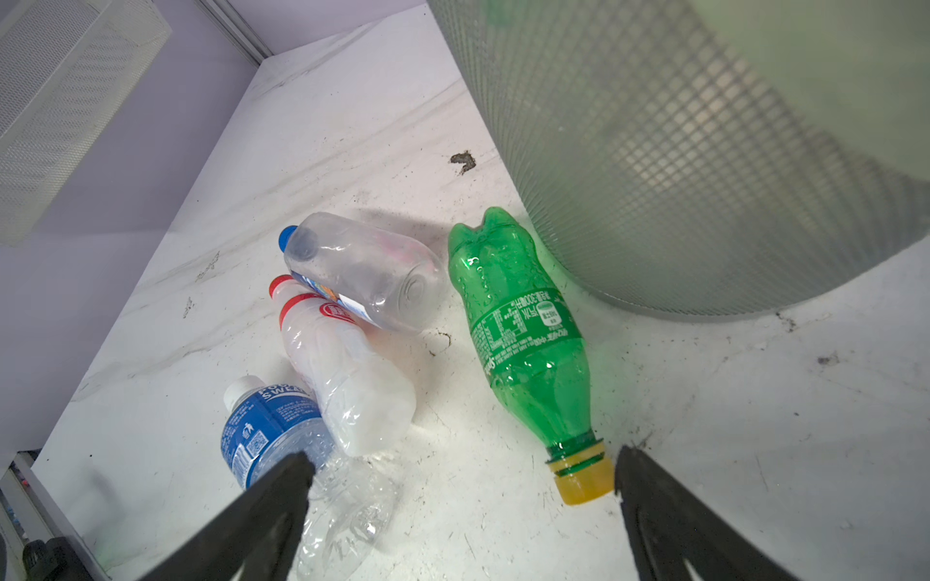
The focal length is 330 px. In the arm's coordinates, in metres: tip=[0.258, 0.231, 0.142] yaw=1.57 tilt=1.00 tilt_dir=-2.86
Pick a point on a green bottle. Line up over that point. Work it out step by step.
Green bottle: at (524, 342)
Where the gripper would land: (545, 467)
Gap right in the picture ≈ 0.008 m (measured in the arm's xy plane; from this camera angle, the point appears left of the landing spot)
Gap up in the picture ≈ 0.054 m
Picture right, in the arm's axes = (cos(yaw), sin(yaw)) = (cos(1.57), sin(1.57)) = (0.001, 1.000)
Picture up, in the arm's axes = (-sin(yaw), cos(yaw)) = (-1.000, 0.001)
Move = gap right · picture right + gap up · picture up = 0.008 · (0.001, 1.000) + 0.054 · (-1.000, 0.001) = (-0.054, 0.008) m
Goal = tip + move = (0.258, 0.231) + (-0.054, 0.008) = (0.204, 0.239) m
Distance to move = √((-0.054)² + 0.008²) = 0.055 m
Lined up before the move (within 0.02 m)? 0.055 ≥ 0.02, so no
